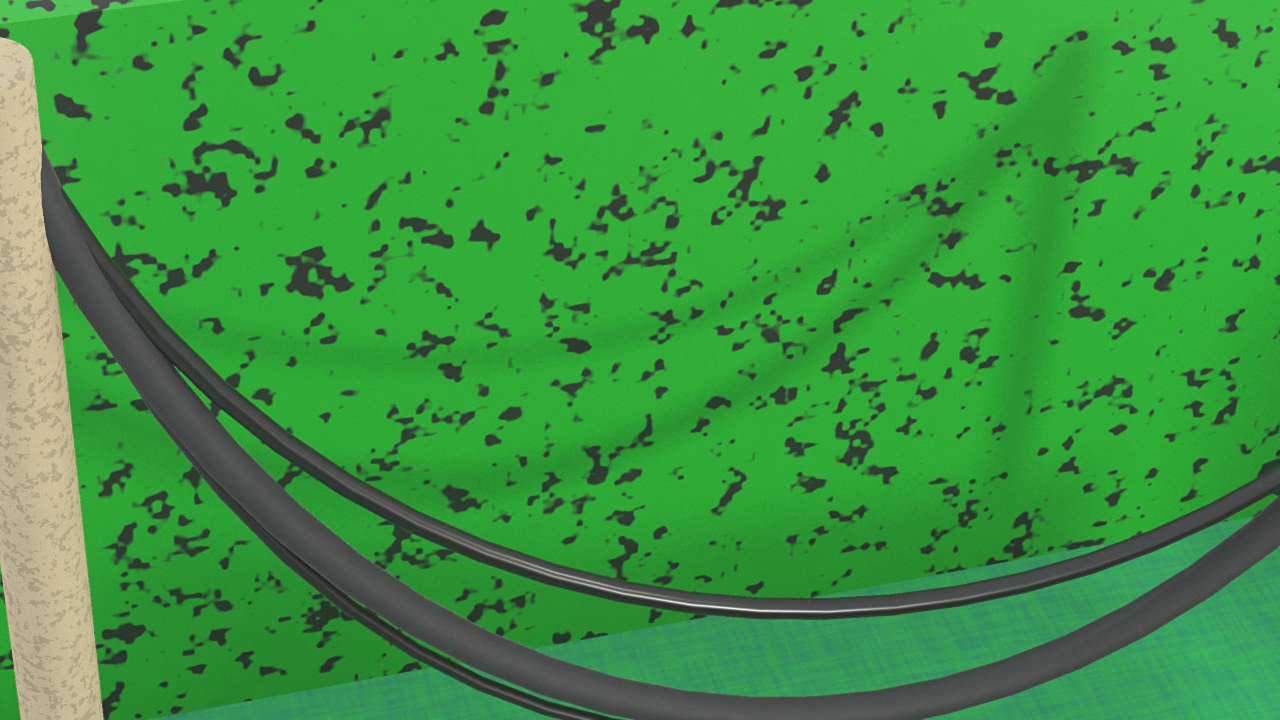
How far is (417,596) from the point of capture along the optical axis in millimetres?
923

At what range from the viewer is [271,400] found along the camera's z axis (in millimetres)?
1094

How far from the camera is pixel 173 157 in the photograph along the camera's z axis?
101.3cm

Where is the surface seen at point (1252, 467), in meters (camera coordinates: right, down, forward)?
(0.246, 0.043, 1.267)

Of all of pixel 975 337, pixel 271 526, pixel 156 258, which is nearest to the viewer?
pixel 271 526

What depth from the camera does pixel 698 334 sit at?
1131mm

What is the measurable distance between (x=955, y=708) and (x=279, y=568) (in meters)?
0.28

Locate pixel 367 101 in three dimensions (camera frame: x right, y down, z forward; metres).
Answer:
(-0.088, -0.084, 1.020)

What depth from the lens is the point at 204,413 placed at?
0.85m

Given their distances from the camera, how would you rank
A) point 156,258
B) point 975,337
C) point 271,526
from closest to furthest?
1. point 271,526
2. point 156,258
3. point 975,337

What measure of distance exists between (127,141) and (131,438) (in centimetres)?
12.8

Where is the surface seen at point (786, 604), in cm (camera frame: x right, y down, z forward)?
(4.5, 7.4, 95.7)

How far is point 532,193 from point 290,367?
0.343 feet

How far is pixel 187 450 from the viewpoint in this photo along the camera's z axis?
0.86m

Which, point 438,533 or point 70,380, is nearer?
point 438,533

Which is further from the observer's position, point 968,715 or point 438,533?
point 968,715

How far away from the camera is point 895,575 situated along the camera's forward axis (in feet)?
4.09

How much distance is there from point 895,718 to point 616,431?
0.653 feet

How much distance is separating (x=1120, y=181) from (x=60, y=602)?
0.45m

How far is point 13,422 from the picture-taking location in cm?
83.2

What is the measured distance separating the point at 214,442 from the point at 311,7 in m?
0.19

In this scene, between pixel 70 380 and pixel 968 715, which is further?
pixel 968 715

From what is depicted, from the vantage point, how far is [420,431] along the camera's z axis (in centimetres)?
112.4
